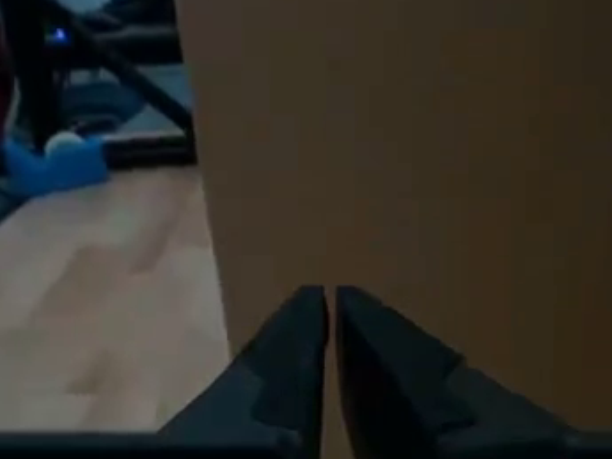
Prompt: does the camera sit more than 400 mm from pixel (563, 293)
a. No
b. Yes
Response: a

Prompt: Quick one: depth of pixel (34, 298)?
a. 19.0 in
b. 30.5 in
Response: a

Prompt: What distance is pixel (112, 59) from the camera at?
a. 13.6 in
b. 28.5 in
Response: b

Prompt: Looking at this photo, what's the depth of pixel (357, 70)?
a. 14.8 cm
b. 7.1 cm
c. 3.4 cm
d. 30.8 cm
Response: a

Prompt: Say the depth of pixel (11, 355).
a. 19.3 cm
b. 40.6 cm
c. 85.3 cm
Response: b

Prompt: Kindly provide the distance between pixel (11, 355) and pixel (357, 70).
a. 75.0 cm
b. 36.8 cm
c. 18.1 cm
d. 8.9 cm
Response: b

